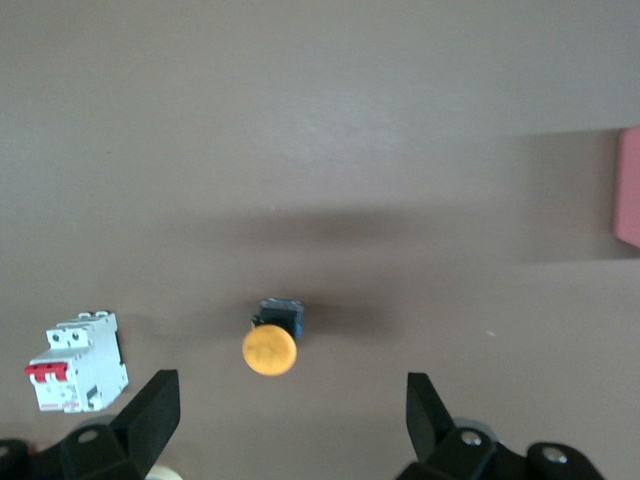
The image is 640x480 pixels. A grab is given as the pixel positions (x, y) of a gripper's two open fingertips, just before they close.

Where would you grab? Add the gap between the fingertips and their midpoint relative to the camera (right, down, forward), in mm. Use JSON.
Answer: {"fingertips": [[58, 318], [81, 413]], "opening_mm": 89, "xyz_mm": [-219, 109, 333]}

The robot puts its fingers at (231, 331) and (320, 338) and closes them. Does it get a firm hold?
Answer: Yes

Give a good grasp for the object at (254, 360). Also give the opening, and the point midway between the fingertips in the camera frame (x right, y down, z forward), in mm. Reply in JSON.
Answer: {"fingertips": [[240, 321], [310, 348]], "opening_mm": 61, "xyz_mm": [-38, 76, 314]}

